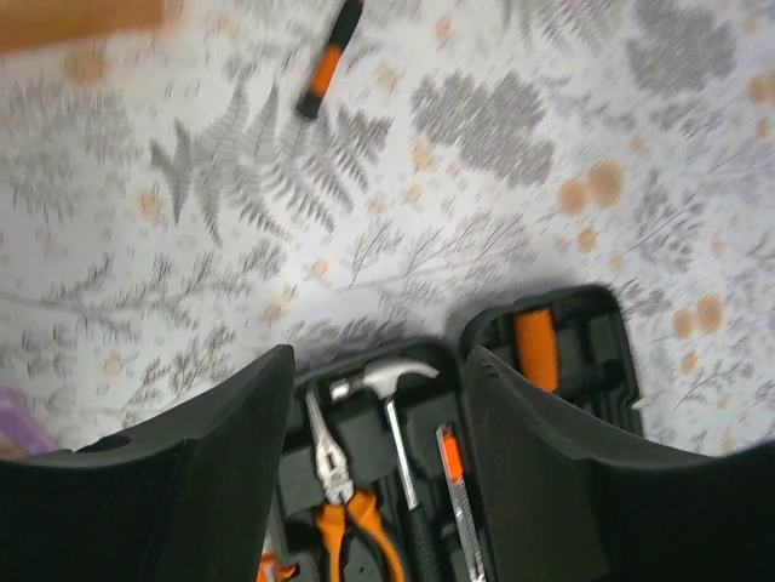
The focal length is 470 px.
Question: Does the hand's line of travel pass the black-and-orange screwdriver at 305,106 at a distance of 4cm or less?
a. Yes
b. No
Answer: b

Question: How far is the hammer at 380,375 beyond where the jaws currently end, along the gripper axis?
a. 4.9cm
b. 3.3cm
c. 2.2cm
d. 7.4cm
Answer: d

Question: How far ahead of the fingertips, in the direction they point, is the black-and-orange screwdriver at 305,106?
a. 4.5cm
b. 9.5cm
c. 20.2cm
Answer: c

